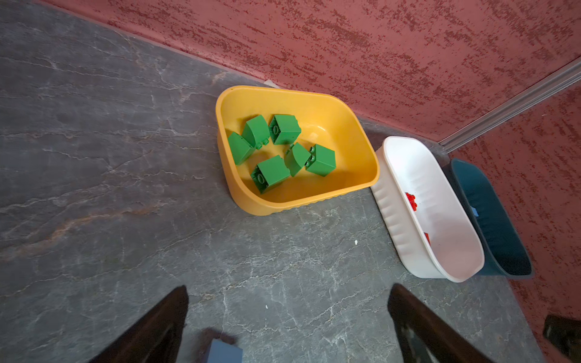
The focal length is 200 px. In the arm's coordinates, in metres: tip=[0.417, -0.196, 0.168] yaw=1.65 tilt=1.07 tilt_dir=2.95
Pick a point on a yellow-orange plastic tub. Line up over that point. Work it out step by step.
Yellow-orange plastic tub: pixel (329, 125)
Where the gripper would land: (221, 306)
Error right in the picture ≈ 0.153 m
Error up in the picture ≈ 0.281 m
Picture right, in the arm's axes = (cos(yaw), sin(yaw)) = (cos(1.65), sin(1.65)) = (-0.079, 0.997)
Picture up, in the arm's axes = (-sin(yaw), cos(yaw)) = (-0.997, -0.079)
Move = error right × picture right + error up × picture up = 0.153 × (-0.079, 0.997) + 0.281 × (-0.997, -0.079) = (-0.292, 0.130) m
Goal = tip + move = (0.417, -0.196) + (-0.292, 0.130) = (0.125, -0.066) m
Length of the move = √((-0.292)² + 0.130²) = 0.320 m
Lined up already (within 0.02 m)? 0.320 ≥ 0.02, so no
